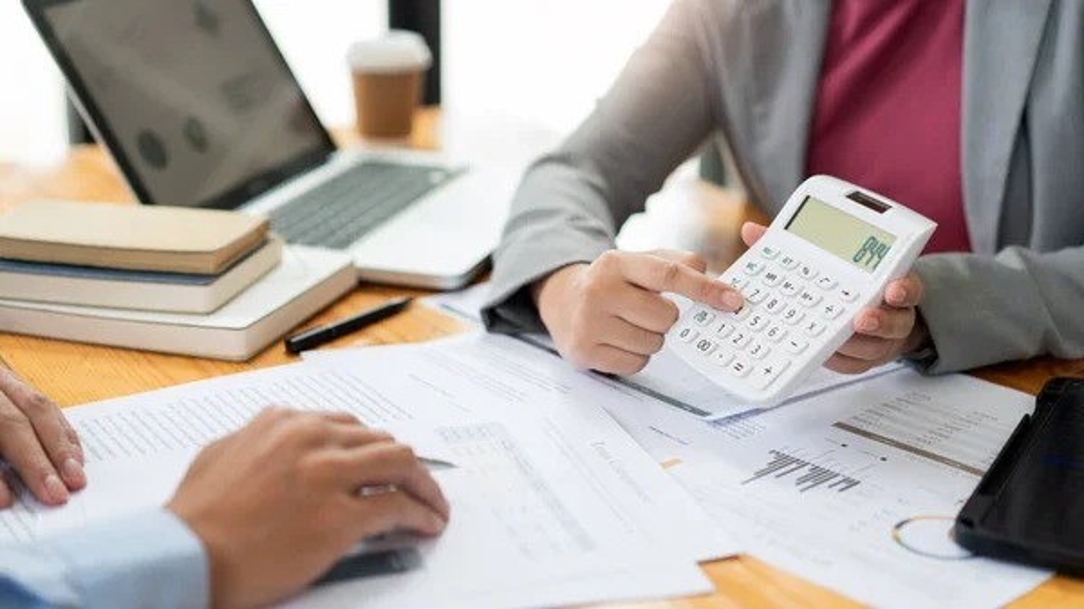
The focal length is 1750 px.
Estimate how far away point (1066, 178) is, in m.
1.247
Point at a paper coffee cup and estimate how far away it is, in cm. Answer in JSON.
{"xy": [389, 82], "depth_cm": 163.0}
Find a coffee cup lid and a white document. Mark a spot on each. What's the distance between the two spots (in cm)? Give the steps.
Coffee cup lid: at (391, 53), depth ~ 161.5 cm
White document: at (533, 394), depth ~ 109.8 cm
Offset across the image ~ 31.8 cm
Depth offset = 161.5 - 109.8 = 51.7 cm
Total distance = sqrt(offset across the image**2 + depth offset**2) = sqrt(31.8**2 + 51.7**2) = 60.7 cm
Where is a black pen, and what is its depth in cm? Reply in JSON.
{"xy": [344, 326], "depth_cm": 119.2}
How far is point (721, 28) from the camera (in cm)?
136.6
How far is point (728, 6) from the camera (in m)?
1.363
